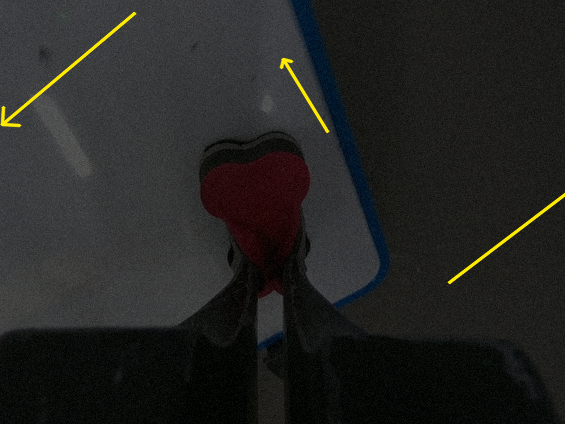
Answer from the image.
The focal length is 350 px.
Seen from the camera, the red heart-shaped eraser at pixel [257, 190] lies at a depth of 120 mm.
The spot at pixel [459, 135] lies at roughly 218 mm from the camera.
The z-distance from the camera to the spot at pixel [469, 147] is 219 mm.
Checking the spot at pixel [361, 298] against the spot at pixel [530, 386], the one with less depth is the spot at pixel [530, 386].
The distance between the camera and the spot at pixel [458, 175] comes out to 220 mm.
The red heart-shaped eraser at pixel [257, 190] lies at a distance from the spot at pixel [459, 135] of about 162 mm.
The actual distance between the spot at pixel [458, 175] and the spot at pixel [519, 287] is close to 84 mm.
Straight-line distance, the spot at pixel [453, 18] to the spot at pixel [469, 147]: 81 mm.
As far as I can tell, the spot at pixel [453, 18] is 214 mm from the camera.
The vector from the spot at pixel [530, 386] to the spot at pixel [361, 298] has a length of 200 mm.
